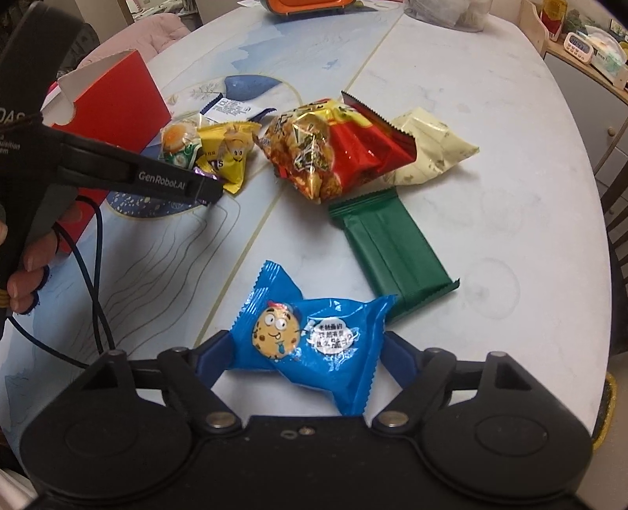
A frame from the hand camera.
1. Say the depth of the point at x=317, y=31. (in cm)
From the lens, the point at x=317, y=31 is about 38 centimeters away.
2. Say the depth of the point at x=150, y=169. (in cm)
From the lens, the point at x=150, y=169 is about 12 centimeters away.
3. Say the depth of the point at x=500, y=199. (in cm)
From the lens, the point at x=500, y=199 is about 20 centimeters away.
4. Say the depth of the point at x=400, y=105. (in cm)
From the lens, the point at x=400, y=105 is about 26 centimeters away.
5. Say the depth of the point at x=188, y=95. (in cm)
From the lens, the point at x=188, y=95 is about 32 centimeters away.
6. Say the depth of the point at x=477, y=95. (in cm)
From the lens, the point at x=477, y=95 is about 26 centimeters away.
